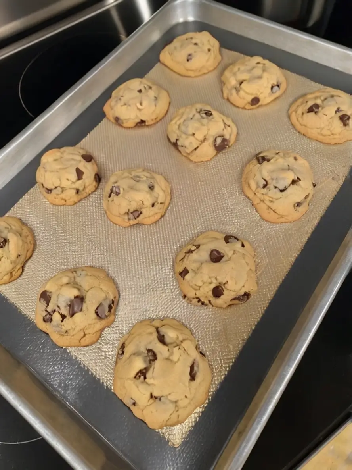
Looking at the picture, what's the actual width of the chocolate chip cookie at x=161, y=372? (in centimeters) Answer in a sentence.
I'd say 7.9 cm.

